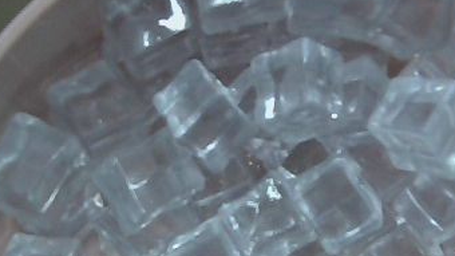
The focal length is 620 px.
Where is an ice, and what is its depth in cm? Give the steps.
Location: (428, 129)
Edge pixels: (415, 170), (435, 79)
Size in the image = √((435 − 415)² + (170 − 79)²) = 93 px
True size ≈ 2.7 cm
Depth = focal length × true size ÷ size in the image = 620 × 2.7 ÷ 93 = 18.0 cm
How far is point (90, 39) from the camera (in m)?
0.17
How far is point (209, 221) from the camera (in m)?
0.19
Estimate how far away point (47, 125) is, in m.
0.18
